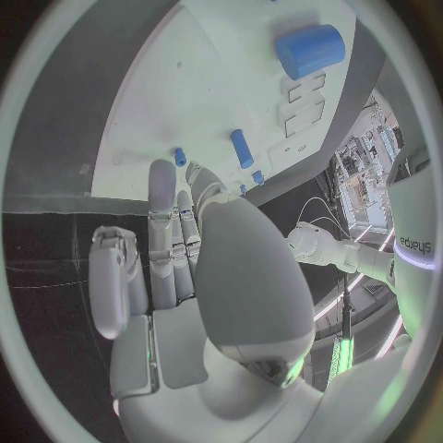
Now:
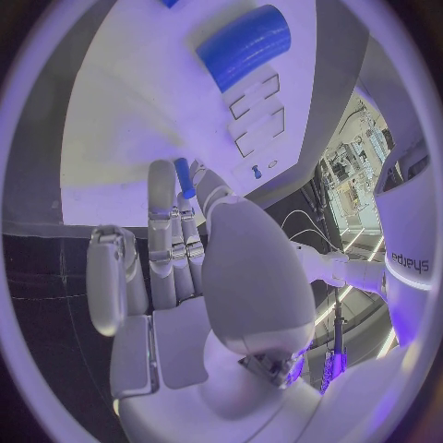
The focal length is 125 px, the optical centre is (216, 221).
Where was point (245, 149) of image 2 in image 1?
[289, 130]
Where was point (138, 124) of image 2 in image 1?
[211, 86]
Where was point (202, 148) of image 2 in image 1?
[254, 123]
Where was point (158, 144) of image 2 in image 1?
[220, 111]
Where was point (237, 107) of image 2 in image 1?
[293, 93]
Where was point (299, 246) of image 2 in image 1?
[317, 230]
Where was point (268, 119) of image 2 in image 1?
[311, 108]
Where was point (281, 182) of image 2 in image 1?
[301, 168]
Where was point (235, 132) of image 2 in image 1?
[286, 114]
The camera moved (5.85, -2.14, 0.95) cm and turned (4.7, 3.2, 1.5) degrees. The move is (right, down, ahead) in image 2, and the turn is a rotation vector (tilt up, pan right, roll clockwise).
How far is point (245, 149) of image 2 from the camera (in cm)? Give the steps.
In image 1: (289, 130)
Lens distortion: too large to triangulate
Depth ≈ 15.0 cm
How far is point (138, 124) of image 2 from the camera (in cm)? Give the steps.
In image 1: (211, 86)
Lens distortion: too large to triangulate
Depth ≈ 8.7 cm
